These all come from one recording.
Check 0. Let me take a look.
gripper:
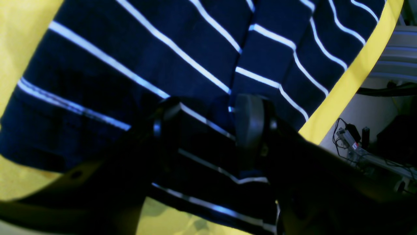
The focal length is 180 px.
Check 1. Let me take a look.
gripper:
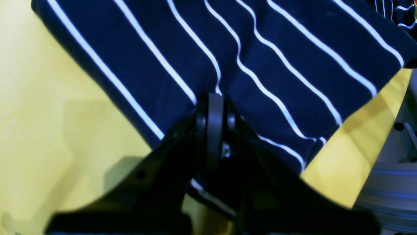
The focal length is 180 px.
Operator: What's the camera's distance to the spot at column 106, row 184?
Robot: approximately 102 mm
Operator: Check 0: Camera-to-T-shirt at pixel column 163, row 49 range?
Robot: approximately 108 mm
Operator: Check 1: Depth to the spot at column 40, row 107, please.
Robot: approximately 97 mm
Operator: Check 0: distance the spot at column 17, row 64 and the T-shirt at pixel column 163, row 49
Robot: approximately 74 mm
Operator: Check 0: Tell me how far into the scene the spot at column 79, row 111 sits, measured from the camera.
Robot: approximately 98 mm
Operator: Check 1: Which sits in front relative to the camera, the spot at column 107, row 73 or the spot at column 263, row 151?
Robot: the spot at column 263, row 151
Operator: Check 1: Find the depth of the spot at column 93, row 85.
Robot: approximately 105 mm
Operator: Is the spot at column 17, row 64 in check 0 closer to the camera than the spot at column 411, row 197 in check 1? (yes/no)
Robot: yes
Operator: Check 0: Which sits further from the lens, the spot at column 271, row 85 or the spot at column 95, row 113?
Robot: the spot at column 271, row 85
